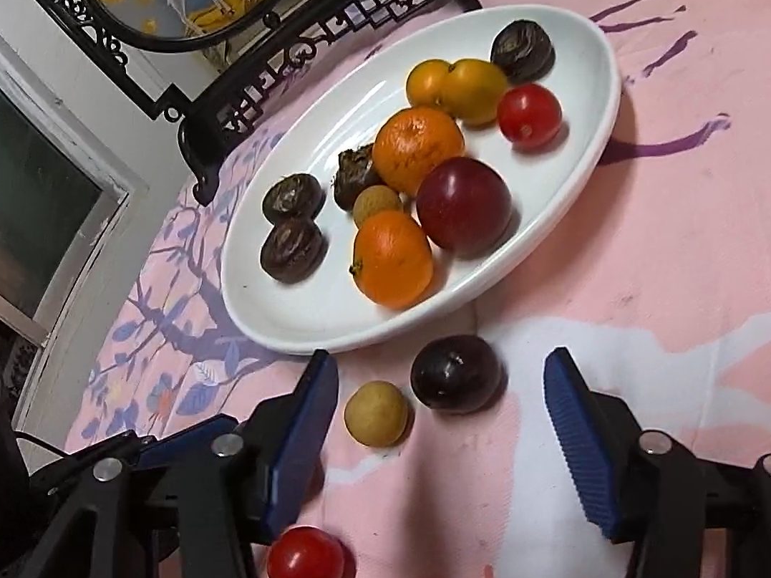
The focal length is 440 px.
How wide is the dark plum, for grasping purposes? Roughly is fine. Tell me briefly. About 0.03 metres, judging by the image.
I need to know which is nearer the camera, the red tomato or the white oval plate. Tell me briefly. The red tomato sits closer.
What's the range from the camera to the dark plum? Roughly is fine. Tell me briefly. The depth is 0.14 metres.
Distance between the red tomato at (305,564) and the longan at (379,413) please
Roughly is fine. Tell me briefly. Close to 0.06 metres.
